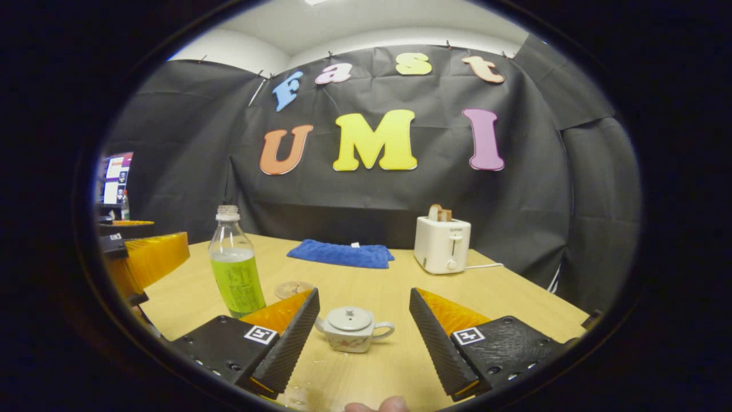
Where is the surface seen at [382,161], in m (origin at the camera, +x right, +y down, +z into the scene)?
(0.079, -0.289, 0.729)

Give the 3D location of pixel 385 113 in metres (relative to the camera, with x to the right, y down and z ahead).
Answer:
(0.097, -0.563, 0.705)

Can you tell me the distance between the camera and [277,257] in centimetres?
57.6

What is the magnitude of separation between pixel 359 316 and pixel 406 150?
69.9 cm

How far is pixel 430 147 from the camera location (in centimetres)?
65.5

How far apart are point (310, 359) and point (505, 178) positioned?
0.838 m

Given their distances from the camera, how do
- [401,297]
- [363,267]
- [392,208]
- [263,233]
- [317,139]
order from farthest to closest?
[263,233] > [317,139] > [392,208] > [363,267] > [401,297]

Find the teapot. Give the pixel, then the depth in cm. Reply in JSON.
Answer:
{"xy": [351, 328], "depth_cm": 16.9}

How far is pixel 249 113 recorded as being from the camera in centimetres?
99.7

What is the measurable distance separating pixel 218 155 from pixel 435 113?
51.84 inches

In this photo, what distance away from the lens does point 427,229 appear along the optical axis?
1.723ft

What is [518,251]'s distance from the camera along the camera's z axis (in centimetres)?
58.4

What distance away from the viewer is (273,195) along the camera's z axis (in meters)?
0.902

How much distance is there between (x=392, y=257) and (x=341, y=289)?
285mm

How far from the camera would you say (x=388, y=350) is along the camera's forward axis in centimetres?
19.1

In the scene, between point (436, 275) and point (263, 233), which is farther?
point (263, 233)

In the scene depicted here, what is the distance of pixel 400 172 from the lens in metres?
0.711

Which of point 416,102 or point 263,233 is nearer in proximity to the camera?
point 416,102
